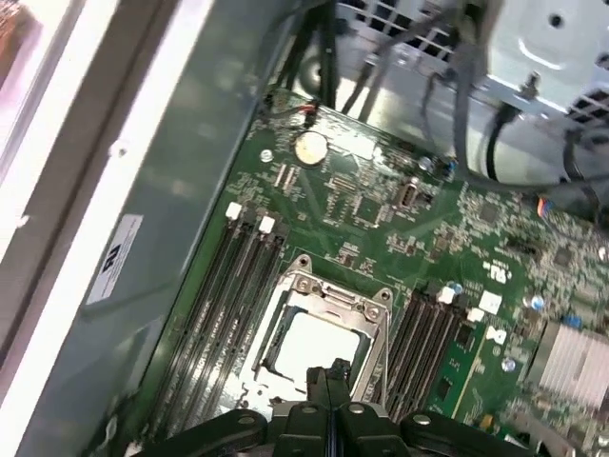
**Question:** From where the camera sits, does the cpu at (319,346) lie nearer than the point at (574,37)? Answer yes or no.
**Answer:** no

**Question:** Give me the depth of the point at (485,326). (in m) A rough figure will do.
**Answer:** 0.21 m

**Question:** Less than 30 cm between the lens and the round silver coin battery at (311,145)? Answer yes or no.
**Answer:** yes

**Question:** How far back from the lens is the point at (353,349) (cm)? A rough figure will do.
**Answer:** 23 cm

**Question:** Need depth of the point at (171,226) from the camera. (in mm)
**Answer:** 169 mm

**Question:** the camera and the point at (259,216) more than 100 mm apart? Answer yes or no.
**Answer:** yes

